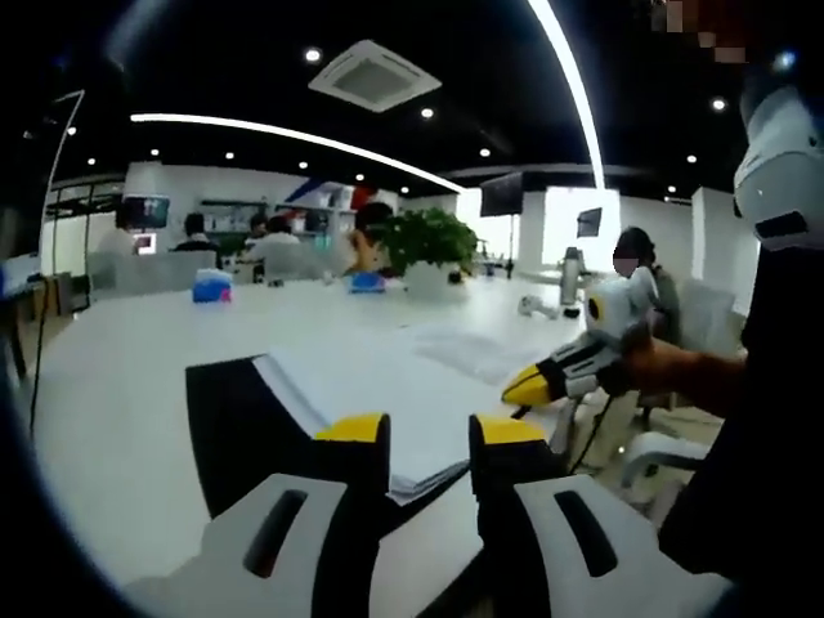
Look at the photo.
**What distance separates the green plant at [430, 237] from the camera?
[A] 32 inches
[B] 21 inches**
[A]

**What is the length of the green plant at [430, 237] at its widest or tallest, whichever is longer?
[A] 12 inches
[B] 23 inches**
[A]

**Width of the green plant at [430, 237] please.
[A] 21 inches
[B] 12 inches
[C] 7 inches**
[C]

